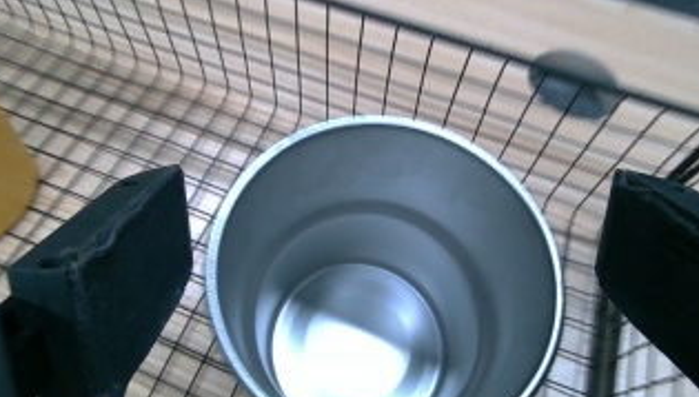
Q: How far away from the viewer does the spot at pixel 471,83 sit (inches)? Return JSON.
A: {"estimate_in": 10}
Q: I'd like the distance from the camera to the spot at pixel 54,163. In inches, please. Return JSON.
A: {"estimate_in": 8}
Q: How long would a straight line from the spot at pixel 546,214 to the spot at pixel 471,83 be (inches)? Return JSON.
A: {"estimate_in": 3}
Q: Hey, which is nearer the camera, the spot at pixel 535,176 or the spot at pixel 174,25? Return JSON.
A: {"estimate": "spot at pixel 535,176"}
